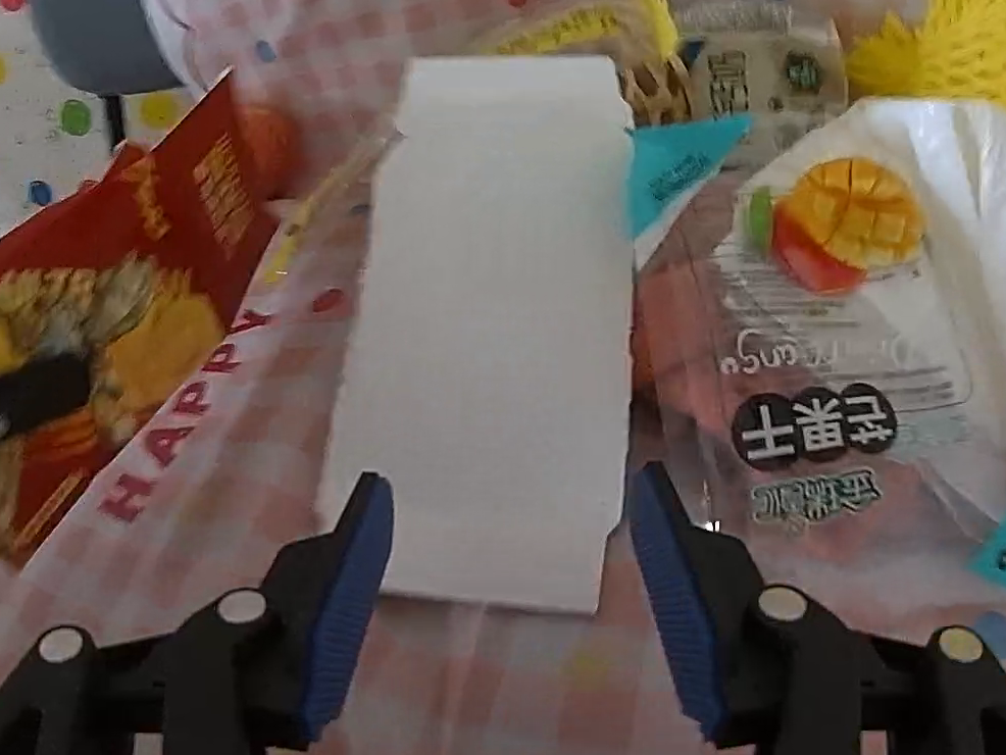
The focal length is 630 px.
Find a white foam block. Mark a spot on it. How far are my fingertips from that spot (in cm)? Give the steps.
Where the fingertips would meet: pixel (512, 508), depth: about 12.9 cm
White foam block: pixel (484, 390), depth: about 16.0 cm
Forward = object depth - fingertip depth = 16.0 - 12.9 = 3.1 cm
Right of the fingertips: about -0.7 cm
Down from the fingertips: about -2.2 cm
Total distance = sqrt(forward^2 + right^2 + down^2) = sqrt(3.1^2 + (-0.7)^2 + (-2.2)^2) = 3.9 cm
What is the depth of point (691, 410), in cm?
13.4
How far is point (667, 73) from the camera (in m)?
0.244
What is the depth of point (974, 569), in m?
0.115
